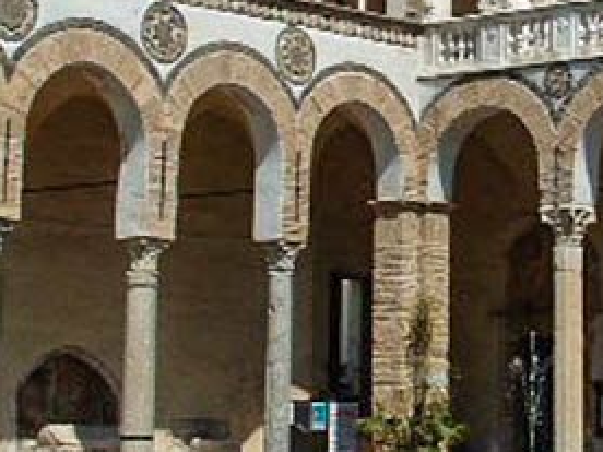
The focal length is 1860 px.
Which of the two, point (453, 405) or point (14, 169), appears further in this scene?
point (453, 405)

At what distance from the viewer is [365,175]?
90.1ft

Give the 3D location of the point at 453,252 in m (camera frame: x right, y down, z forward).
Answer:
(2.26, 0.39, 27.57)

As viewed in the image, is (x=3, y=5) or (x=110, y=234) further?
(x=110, y=234)

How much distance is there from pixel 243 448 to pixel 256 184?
4.62 m

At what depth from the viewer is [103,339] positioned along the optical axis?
2521cm

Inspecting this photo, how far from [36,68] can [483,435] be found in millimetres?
9494

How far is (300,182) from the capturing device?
23303 mm

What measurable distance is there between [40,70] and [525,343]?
921 centimetres

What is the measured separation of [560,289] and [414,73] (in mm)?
3635

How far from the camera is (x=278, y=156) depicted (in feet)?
75.6

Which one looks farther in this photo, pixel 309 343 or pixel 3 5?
pixel 309 343

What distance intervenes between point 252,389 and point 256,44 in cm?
561

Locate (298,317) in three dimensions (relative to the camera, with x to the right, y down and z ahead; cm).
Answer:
(-4, 130, 2652)

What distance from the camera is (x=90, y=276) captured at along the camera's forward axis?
25252 mm

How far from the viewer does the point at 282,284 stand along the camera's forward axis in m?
23.4

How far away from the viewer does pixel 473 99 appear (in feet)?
77.8

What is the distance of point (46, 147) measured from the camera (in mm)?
25367

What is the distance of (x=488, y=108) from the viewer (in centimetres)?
2362

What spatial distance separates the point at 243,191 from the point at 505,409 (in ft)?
16.2

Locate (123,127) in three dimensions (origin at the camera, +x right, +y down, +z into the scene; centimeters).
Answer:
(-208, -115, 2209)
